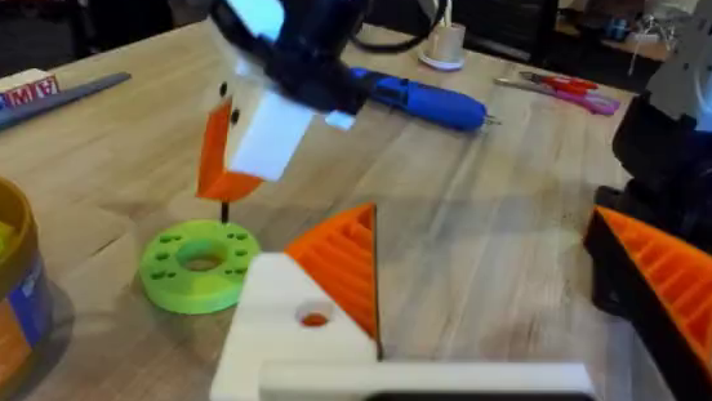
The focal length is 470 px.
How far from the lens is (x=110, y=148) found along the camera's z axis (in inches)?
19.70

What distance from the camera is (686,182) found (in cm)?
36.3

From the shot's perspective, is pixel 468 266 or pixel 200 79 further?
pixel 200 79

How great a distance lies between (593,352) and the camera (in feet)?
1.16

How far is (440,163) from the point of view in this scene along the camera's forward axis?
1.810 ft

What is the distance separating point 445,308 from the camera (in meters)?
0.37

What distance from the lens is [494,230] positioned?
1.510 ft

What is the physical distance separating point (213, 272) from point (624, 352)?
12.54 inches

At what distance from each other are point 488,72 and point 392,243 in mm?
512

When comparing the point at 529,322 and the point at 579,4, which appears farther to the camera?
the point at 579,4

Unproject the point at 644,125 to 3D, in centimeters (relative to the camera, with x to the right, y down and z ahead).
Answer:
(24.3, -6.3, 38.7)

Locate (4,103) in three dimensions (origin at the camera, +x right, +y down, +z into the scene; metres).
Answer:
(-0.375, -0.103, 0.515)

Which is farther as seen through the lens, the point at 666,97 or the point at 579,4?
the point at 579,4

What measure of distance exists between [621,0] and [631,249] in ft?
6.24

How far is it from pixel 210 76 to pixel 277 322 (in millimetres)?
622

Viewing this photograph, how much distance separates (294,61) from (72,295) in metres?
0.24

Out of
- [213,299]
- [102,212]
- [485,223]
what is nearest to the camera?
[213,299]

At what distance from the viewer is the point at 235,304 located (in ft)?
1.15

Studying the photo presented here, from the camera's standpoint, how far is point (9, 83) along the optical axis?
529mm

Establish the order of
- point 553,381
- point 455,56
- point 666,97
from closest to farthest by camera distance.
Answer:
point 553,381 → point 666,97 → point 455,56

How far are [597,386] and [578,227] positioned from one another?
192 mm

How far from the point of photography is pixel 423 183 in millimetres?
512

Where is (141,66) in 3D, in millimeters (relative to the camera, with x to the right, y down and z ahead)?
(-302, -189, 671)
